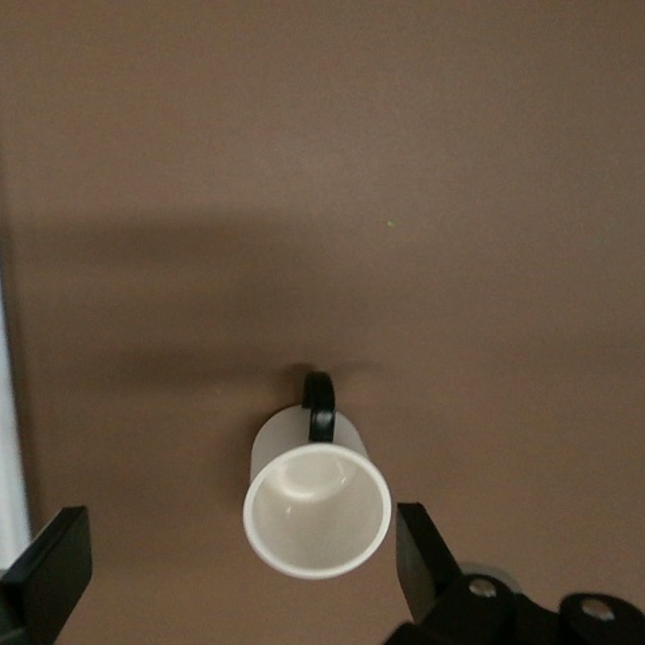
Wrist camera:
If y increases upward from the bottom of the image, is the y of the white mug at (317,503) minus the y of the black loop handle at (317,382) negative or positive?
A. positive
B. negative
B
If this photo were flipped vertically, would the white mug at (317,503) appear on the right or left side of the gripper?
A. right
B. left
A
Which sideways direction, right or left, would bring the gripper nearer to the black loop handle at (317,382) as the camera sees it?
A. right
B. left
A
Scrolling through this picture from its upper end, which of the black loop handle at (317,382) or the white mug at (317,503) do you come across first?
A. the white mug
B. the black loop handle
B
